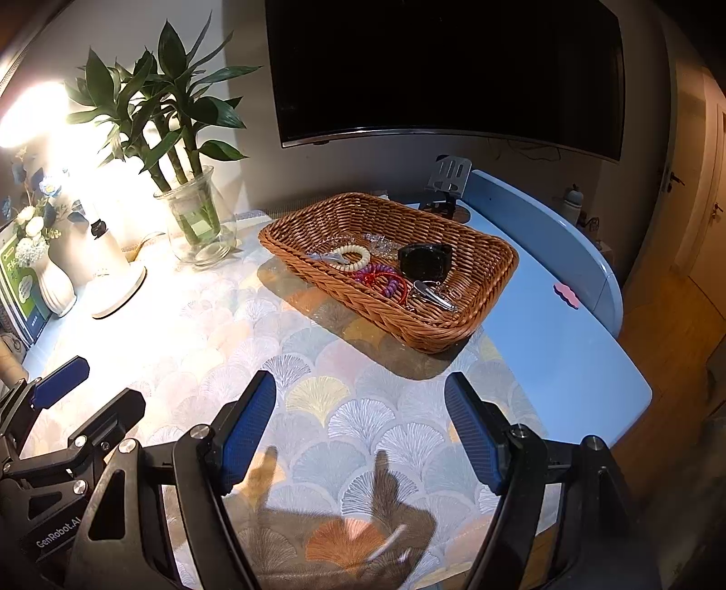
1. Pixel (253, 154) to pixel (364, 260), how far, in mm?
Approx. 334 millimeters
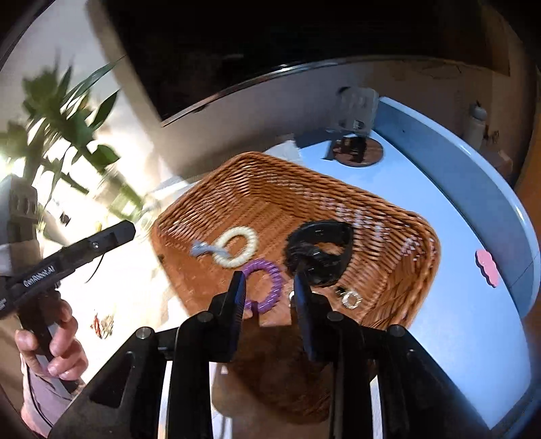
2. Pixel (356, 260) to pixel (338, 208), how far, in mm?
Approx. 57 millimeters
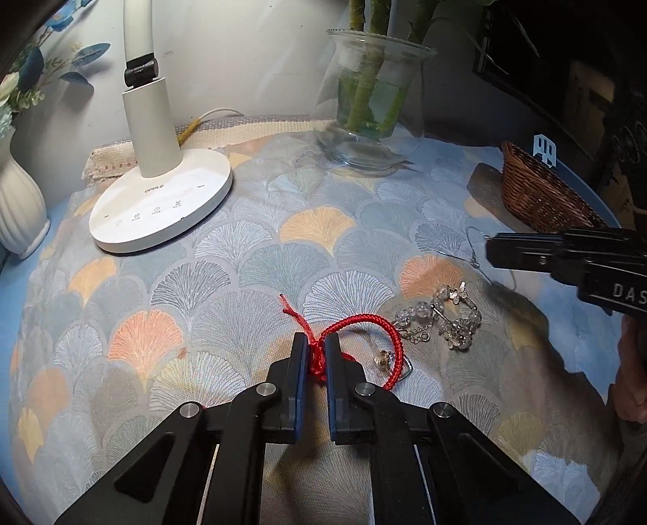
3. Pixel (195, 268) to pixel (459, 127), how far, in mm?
Approx. 517 millimeters
